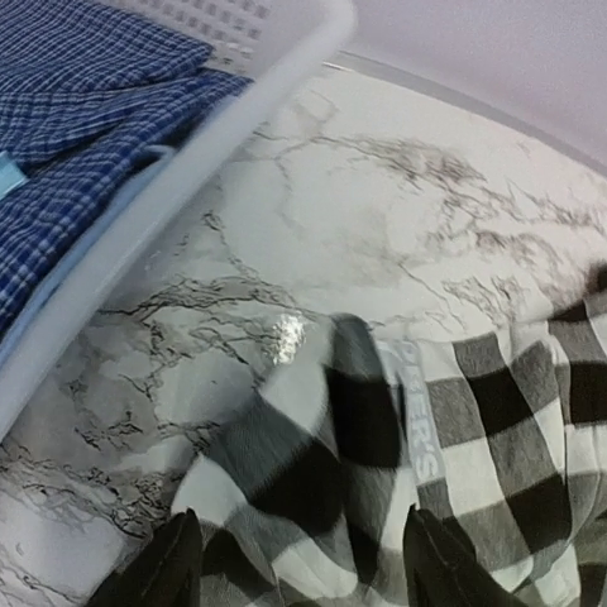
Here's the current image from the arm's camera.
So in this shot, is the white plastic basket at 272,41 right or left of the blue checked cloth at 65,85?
right

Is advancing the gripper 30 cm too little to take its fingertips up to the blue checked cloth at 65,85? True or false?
false

